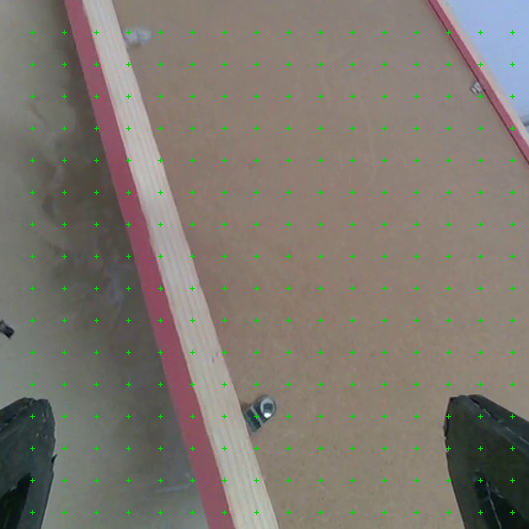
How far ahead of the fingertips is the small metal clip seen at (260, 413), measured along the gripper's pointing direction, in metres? 0.062 m
